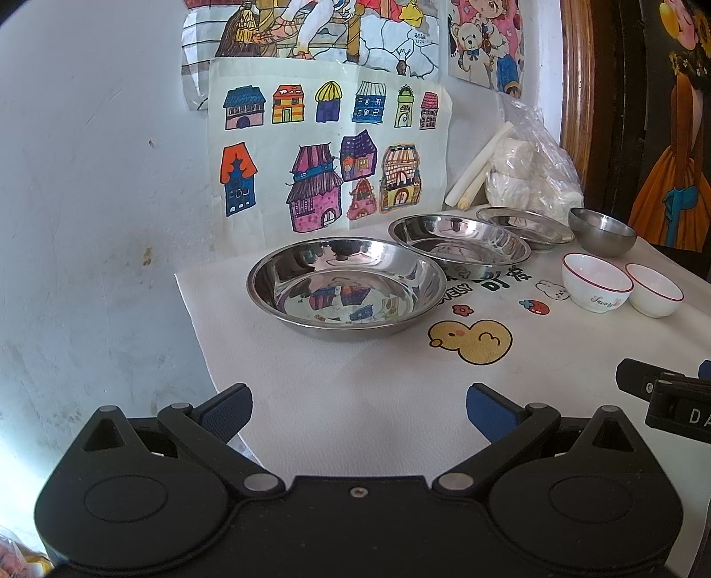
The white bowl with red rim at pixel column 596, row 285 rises 3.7 cm from the tabletop.
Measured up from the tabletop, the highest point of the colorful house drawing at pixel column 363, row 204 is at 6.1 cm.
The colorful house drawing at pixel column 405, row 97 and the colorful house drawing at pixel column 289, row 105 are 18.4 cm apart.
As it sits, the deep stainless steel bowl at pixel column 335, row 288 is 3.0 cm tall.
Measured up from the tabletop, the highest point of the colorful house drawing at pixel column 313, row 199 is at 11.1 cm.
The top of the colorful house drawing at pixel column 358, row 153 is 12.8 cm above the tabletop.
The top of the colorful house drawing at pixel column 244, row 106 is 19.6 cm above the tabletop.
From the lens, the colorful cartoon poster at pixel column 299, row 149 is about 36.7 cm away.
